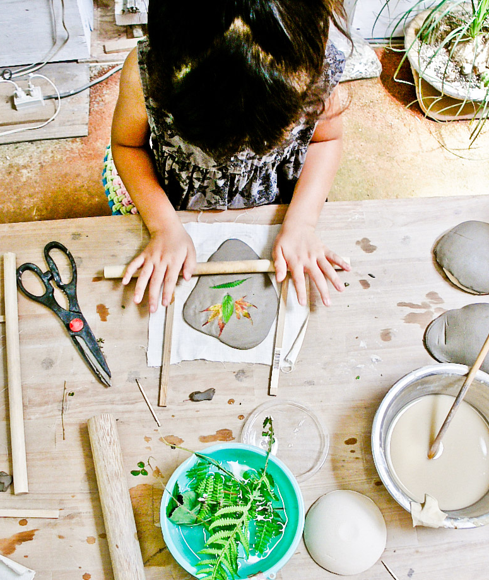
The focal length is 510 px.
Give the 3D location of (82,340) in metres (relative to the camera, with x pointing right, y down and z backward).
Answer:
(-0.24, 0.08, -0.76)

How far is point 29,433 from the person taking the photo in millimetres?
713

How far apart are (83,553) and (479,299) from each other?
2.21ft

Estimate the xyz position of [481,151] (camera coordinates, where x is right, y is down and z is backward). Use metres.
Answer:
(0.81, -0.47, -1.76)

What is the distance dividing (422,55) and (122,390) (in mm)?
1555

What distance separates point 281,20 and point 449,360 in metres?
0.52

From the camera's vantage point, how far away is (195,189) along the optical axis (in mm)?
983

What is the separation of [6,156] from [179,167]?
1076 millimetres

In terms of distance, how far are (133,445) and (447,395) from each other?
0.44 meters

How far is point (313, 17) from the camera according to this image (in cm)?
58

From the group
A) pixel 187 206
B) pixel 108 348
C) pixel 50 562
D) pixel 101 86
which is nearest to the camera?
pixel 50 562

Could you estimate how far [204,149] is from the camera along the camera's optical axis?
72 centimetres

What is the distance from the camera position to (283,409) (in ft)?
2.41

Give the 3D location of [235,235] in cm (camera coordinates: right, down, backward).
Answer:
(-2, -9, -85)

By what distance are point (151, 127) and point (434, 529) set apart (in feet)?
2.49

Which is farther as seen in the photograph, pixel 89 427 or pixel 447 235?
pixel 447 235

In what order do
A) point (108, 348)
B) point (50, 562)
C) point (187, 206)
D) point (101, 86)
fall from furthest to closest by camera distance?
point (101, 86) → point (187, 206) → point (108, 348) → point (50, 562)

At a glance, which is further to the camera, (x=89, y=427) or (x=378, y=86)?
(x=378, y=86)

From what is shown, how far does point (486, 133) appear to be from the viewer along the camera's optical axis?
179 cm

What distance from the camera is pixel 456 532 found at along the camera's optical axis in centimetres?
67

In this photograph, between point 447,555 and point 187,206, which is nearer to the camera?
point 447,555

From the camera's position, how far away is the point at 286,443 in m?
0.72

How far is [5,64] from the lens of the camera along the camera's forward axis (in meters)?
1.83
